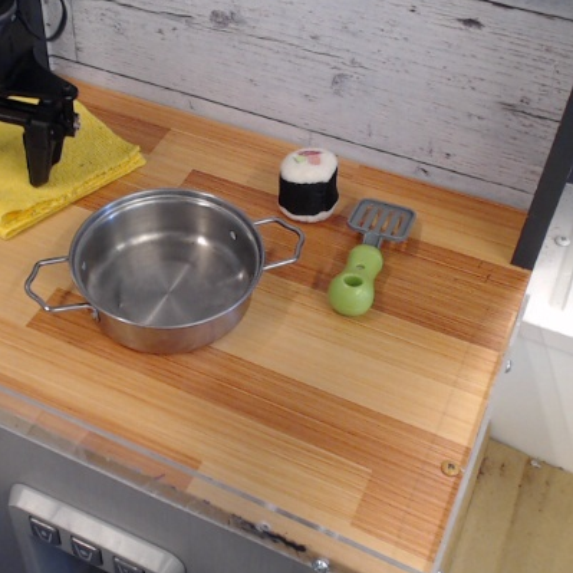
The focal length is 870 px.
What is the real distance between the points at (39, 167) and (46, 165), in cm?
0.5
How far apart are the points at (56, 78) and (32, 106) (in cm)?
2.3
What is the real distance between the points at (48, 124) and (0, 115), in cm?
3.4
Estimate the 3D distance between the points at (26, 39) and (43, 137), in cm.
5.6
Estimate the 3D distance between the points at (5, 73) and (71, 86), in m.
0.036
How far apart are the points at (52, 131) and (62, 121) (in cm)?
0.8
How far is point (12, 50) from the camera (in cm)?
47.2
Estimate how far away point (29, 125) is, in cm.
48.2
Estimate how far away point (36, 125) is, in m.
0.481
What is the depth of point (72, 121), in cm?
48.7
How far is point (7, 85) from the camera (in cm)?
47.6
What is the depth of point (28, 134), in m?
0.487
